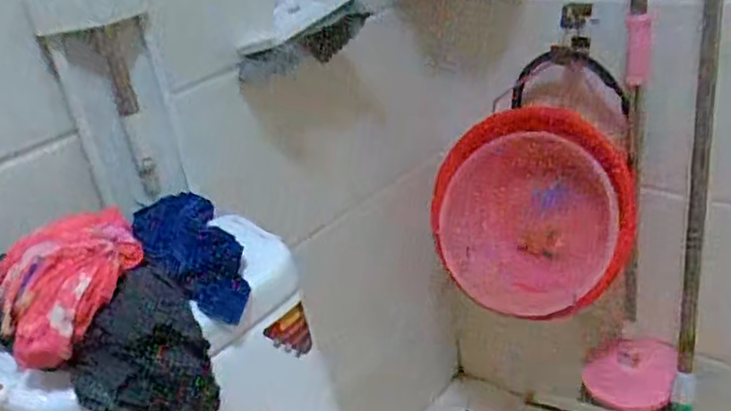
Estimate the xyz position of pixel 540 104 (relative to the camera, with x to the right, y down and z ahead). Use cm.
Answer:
(27.0, -15.6, 104.3)

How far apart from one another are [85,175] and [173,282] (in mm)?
208

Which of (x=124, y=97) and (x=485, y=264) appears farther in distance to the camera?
(x=485, y=264)

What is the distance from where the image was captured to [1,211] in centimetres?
78.0

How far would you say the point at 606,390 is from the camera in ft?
3.65

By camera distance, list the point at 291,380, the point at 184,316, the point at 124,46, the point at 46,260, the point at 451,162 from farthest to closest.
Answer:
the point at 451,162 > the point at 291,380 > the point at 124,46 > the point at 184,316 > the point at 46,260

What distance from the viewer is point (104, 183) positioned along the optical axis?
80.2cm

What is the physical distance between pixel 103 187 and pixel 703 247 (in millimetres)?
822

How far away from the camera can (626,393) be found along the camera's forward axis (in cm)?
111.1

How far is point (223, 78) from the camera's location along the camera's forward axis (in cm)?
96.4

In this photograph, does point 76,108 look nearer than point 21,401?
No

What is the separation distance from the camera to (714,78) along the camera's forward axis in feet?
2.54

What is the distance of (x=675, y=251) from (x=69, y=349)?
2.995ft

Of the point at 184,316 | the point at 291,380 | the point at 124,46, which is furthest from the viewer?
the point at 291,380

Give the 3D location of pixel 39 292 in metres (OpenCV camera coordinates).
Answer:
(-0.275, 0.073, 0.575)

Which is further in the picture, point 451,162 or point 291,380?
point 451,162

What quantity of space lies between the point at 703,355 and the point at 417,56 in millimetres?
647

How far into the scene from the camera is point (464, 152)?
1.04m

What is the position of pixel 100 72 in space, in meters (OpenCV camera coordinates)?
(-0.289, -0.145, 0.743)

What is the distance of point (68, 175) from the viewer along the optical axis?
30.87 inches

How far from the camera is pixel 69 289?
579 mm

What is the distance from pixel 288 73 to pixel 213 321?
1.529 ft

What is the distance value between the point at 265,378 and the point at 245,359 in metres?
0.04
